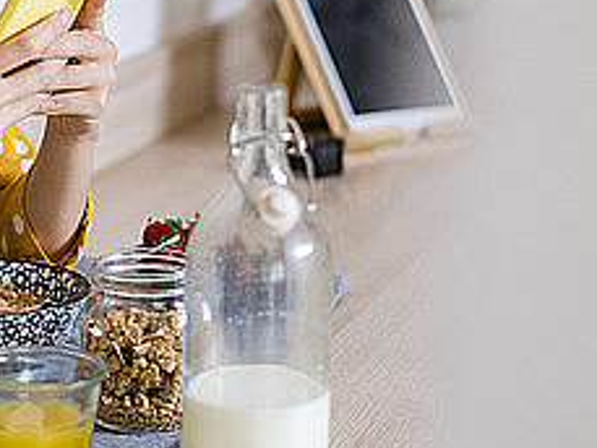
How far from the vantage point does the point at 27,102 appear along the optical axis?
3.25 ft

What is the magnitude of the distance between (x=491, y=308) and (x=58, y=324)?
77cm

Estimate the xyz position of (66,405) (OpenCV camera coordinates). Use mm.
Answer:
(-120, 94, 832)

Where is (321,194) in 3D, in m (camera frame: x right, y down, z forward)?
(0.02, -0.03, 1.62)

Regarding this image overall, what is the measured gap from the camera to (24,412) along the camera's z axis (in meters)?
0.83

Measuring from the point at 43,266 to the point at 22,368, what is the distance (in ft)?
0.79

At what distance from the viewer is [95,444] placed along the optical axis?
917mm

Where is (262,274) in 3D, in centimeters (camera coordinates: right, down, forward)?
(-2, 3, 81)

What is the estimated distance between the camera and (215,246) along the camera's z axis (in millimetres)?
810

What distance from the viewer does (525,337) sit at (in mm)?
246

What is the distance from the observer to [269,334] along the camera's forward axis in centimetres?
82

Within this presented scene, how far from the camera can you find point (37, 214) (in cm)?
119

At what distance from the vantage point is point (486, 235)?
0.25 m

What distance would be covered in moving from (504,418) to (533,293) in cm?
2

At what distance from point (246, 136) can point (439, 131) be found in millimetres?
1050

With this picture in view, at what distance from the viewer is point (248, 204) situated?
803mm

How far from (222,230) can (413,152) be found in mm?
988

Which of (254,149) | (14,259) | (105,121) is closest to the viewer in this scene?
(254,149)

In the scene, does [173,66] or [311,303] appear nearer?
[311,303]

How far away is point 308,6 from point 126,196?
1.20ft

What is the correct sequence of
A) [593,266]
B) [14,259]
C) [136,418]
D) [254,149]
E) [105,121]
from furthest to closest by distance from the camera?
[105,121], [14,259], [136,418], [254,149], [593,266]

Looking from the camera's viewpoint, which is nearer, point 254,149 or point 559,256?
point 559,256
